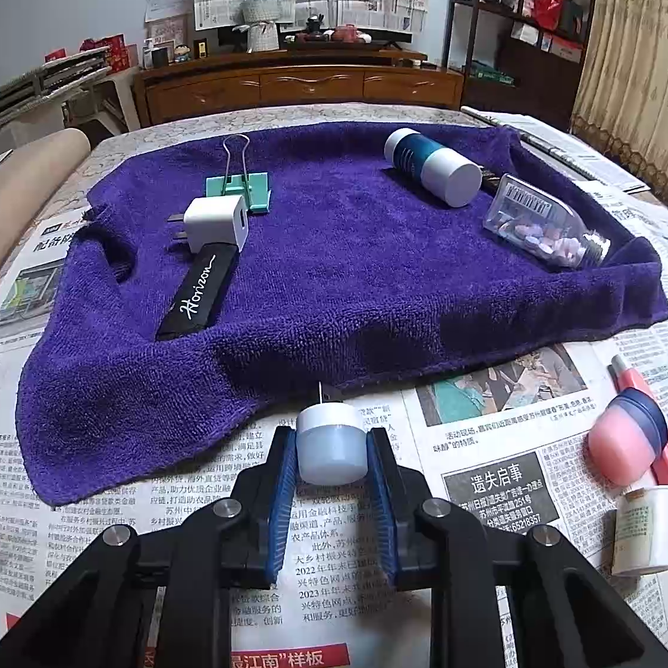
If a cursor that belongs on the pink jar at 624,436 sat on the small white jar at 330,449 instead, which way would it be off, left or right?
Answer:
left
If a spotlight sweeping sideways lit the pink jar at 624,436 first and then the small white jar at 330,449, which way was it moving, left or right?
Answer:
left
